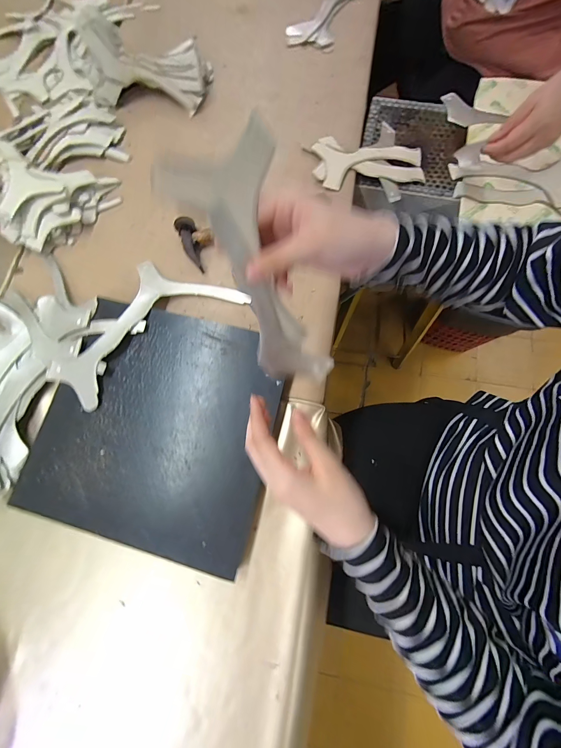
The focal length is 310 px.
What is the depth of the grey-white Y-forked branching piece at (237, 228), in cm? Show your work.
Opposite edges: (212, 161), (320, 378)
True size ≈ 21.2 cm
Size in pixels = √((320 - 212)² + (378 - 161)²) = 242 px
Distance from the camera = focal length · true size / size in pixels = 310 · 21.2 / 242 = 27.2 cm
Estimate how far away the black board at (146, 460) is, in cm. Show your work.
Opposite edges: (198, 319), (121, 544)
True size ≈ 31.2 cm
Size in pixels = √((198 - 121)² + (544 - 319)²) = 238 px
Distance from the camera = focal length · true size / size in pixels = 310 · 31.2 / 238 = 40.6 cm
